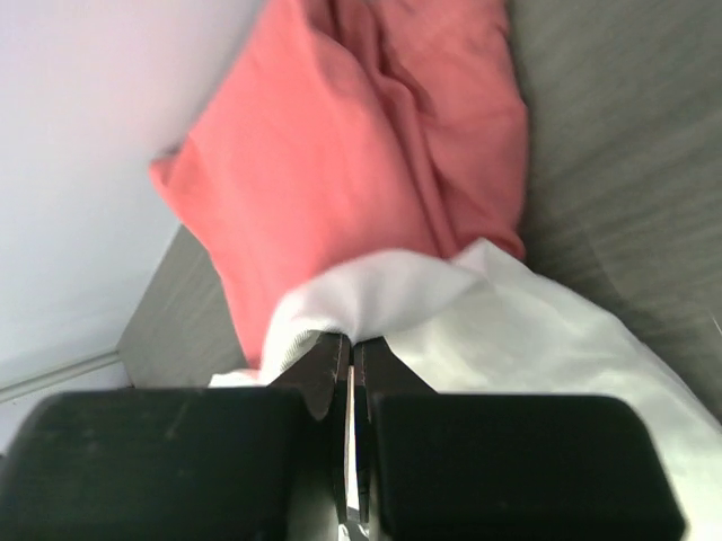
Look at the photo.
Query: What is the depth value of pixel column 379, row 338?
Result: 4.7 inches.
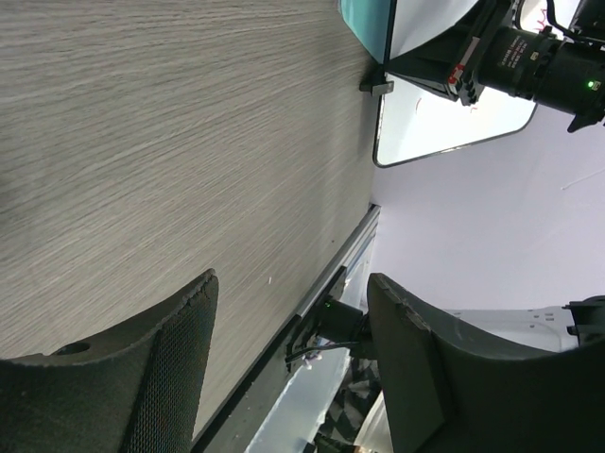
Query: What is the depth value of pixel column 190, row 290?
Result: 4.5 inches.
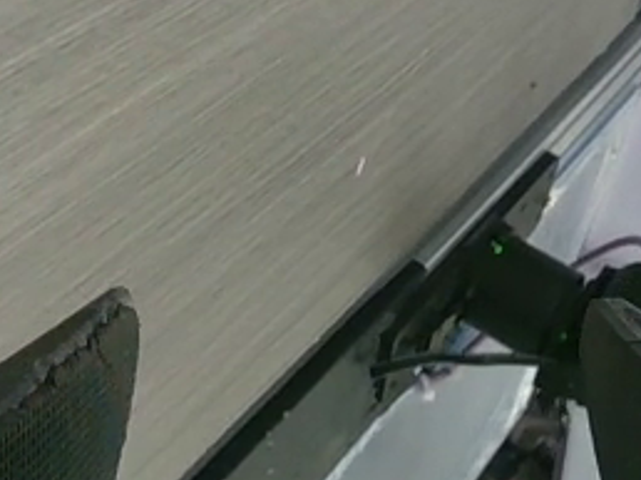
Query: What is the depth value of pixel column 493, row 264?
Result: 22.5 inches.
